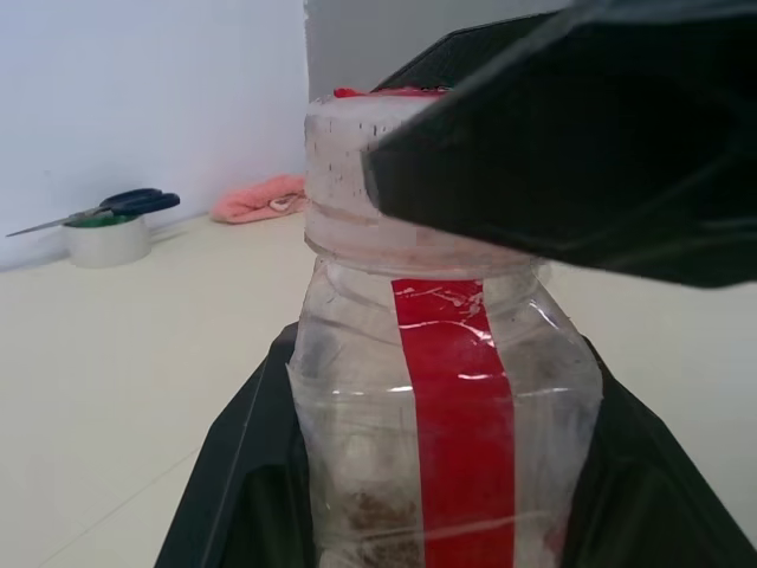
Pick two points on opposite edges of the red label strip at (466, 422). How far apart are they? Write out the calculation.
Physical span ≈ 1.2 cm
Opposite edges: (417, 428), (512, 417)
Span in pixels = sqrt((512 - 417)^2 + (428 - 417)^2) = 96 px
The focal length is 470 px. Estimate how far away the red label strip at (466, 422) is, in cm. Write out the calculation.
Depth = focal length * physical span / span in pixels = 470 * 1.2 / 96 = 5.9 cm
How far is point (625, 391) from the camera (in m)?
0.067
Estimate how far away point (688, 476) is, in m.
0.058
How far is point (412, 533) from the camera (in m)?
0.061
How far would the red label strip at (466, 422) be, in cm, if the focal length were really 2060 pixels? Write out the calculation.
Depth = focal length * physical span / span in pixels = 2060 * 1.2 / 96 = 25.8 cm
